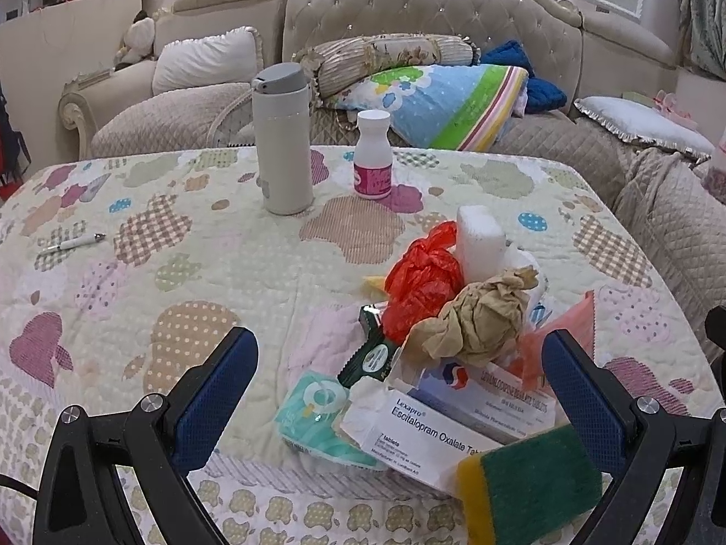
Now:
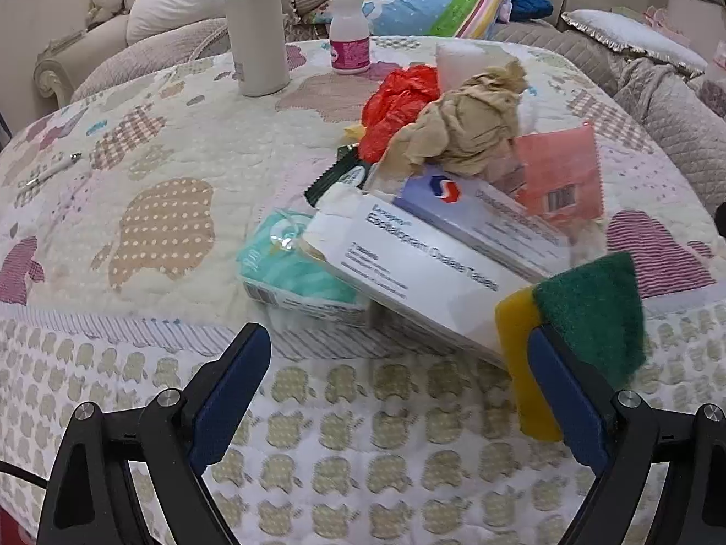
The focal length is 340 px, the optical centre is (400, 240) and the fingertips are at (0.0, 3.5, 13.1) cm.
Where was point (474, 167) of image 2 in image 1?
[481, 360]
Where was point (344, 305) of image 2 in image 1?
[367, 466]
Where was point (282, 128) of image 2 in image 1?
[306, 264]
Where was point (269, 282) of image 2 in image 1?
[305, 442]
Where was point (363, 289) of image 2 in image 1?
[385, 466]
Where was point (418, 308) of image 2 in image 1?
[426, 480]
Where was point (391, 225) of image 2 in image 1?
[410, 416]
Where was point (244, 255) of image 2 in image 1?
[282, 416]
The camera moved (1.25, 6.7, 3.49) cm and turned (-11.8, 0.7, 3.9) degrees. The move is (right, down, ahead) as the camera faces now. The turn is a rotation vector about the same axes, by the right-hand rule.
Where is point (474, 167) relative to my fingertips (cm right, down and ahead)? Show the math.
In image 1: (481, 360)
Lens distortion: too large to triangulate
Depth: about 17.2 cm
Right of the camera: about 3.9 cm
Down from the camera: about -3.8 cm
Offset = (right, down, depth) - fingertips = (3.9, -3.8, 17.2) - (0.0, 3.5, 13.1) = (3.9, -7.3, 4.1) cm
Is that point where the fingertips would close? no
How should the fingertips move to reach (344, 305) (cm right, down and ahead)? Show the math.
In image 1: (367, 466)
Lens distortion: too large to triangulate
Depth: about 15.5 cm
Right of the camera = (x - centre x) * depth / focal length = (344 - 400) * 15.5 / 340 = -2.6 cm
Down from the camera = (y - centre y) * depth / focal length = (305 - 240) * 15.5 / 340 = 3.0 cm
Offset = (right, down, depth) - fingertips = (-2.6, 3.0, 15.5) - (0.0, 3.5, 13.1) = (-2.6, -0.5, 2.4) cm
Is that point where the fingertips would close? no
